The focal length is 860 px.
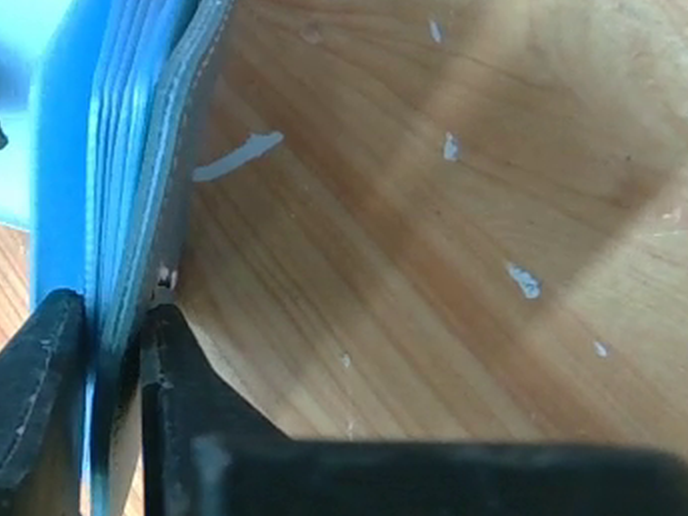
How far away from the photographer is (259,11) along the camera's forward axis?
18.2 cm

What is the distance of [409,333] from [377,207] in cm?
2.4

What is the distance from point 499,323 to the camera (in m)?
0.157

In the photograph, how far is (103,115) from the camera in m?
0.118

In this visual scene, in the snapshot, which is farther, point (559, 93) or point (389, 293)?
point (389, 293)

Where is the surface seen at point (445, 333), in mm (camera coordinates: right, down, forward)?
(17, 13, 163)

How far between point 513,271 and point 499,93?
0.030 meters

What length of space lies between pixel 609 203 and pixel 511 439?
46 millimetres

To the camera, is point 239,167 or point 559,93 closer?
point 559,93

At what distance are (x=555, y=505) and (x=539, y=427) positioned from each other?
123 millimetres

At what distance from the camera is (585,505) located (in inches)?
1.42

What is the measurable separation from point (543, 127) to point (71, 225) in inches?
3.11

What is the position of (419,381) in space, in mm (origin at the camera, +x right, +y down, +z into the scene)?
(13, 23, 167)

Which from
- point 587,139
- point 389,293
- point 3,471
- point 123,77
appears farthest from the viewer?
point 389,293

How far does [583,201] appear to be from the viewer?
147mm

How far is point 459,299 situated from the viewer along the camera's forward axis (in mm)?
161

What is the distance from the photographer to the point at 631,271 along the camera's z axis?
0.144 meters

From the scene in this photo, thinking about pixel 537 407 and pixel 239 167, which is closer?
pixel 537 407

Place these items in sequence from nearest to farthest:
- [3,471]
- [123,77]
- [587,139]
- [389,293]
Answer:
1. [3,471]
2. [123,77]
3. [587,139]
4. [389,293]

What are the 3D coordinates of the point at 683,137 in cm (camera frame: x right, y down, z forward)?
(4.8, -1.8, 13.8)

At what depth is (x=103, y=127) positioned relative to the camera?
0.118 meters

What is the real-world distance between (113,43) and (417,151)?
0.066m

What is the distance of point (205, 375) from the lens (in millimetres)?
106
